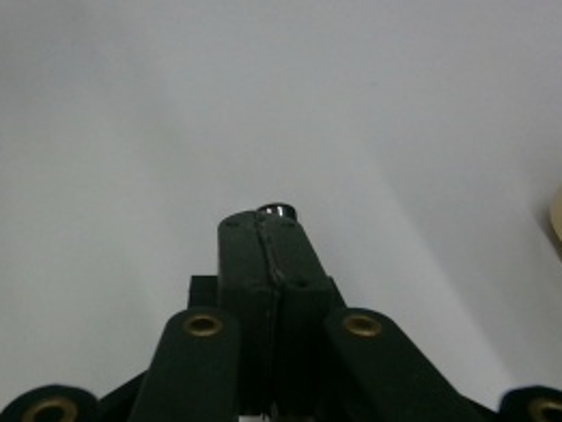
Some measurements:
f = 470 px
In terms of depth, which comes first from the camera: the point at (108, 3) or the point at (515, 11)?

the point at (108, 3)

Give the 3D distance separating the point at (108, 3) and the point at (455, 74). Report lengths in inches.

7.0 inches

Is the point at (343, 280) located more distant from the camera compared to the point at (1, 41)? True or false?

false

Give me the depth of the point at (479, 197). Report lengths in inches.

8.1 inches

Does the point at (433, 300) fall at a range of less than 20 inches from the camera? True or false?

true

Camera distance of the point at (455, 74), in inches?

9.7 inches

